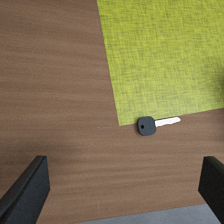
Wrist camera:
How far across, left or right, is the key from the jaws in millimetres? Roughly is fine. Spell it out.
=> right thirty-seven millimetres
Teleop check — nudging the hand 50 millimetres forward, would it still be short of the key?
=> yes
